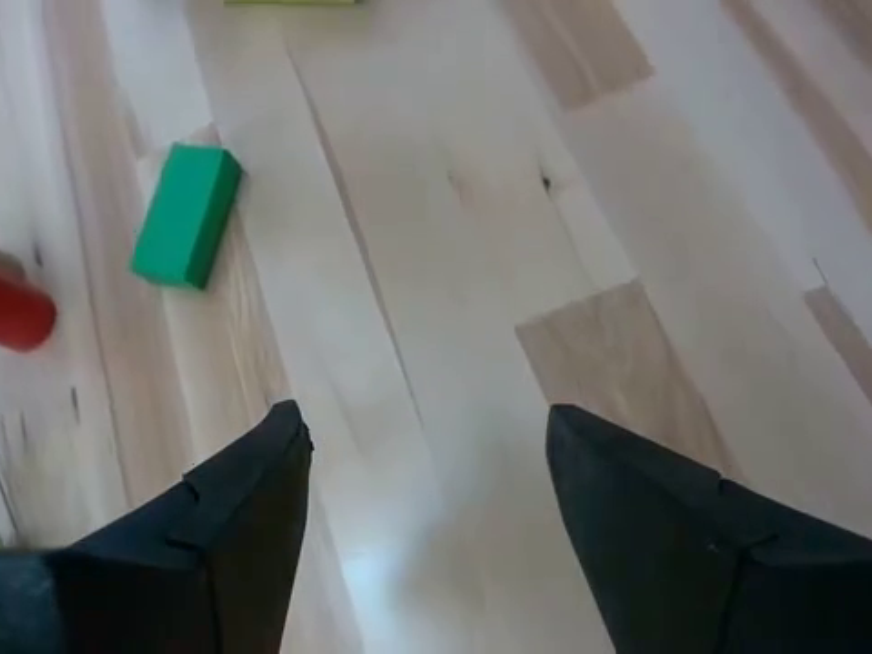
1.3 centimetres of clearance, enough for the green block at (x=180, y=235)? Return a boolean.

False

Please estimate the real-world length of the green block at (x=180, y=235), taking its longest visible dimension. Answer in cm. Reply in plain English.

Somewhere around 6.2 centimetres.

